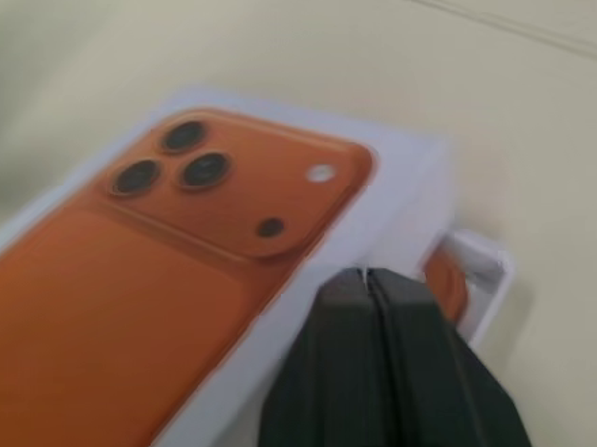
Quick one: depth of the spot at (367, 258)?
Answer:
It's 0.105 m away.
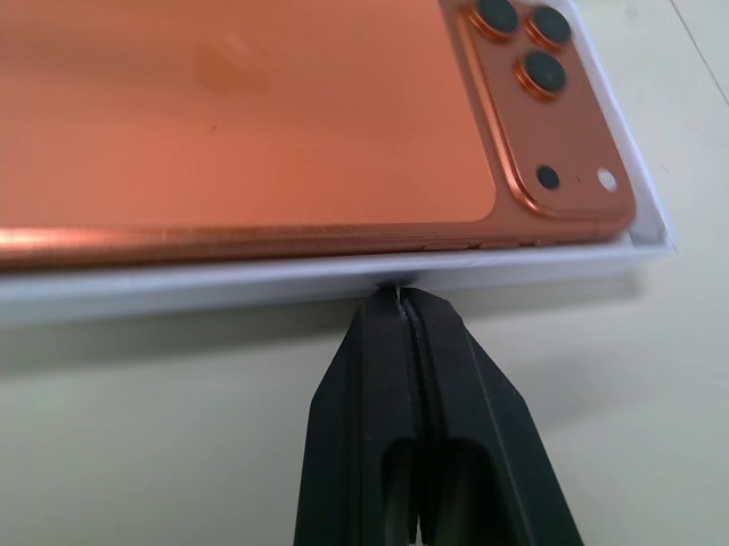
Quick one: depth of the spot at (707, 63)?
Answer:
It's 0.200 m away.
